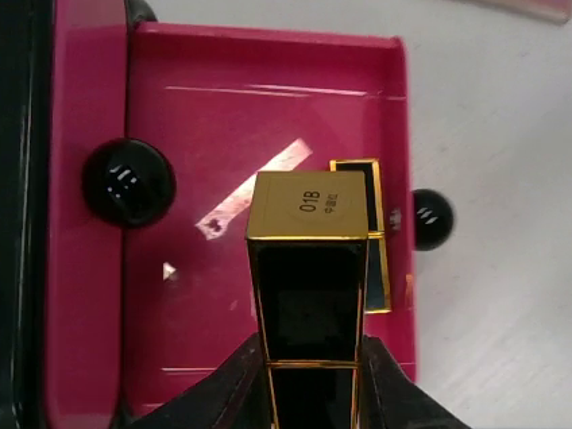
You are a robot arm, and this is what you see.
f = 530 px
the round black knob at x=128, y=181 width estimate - 29 mm
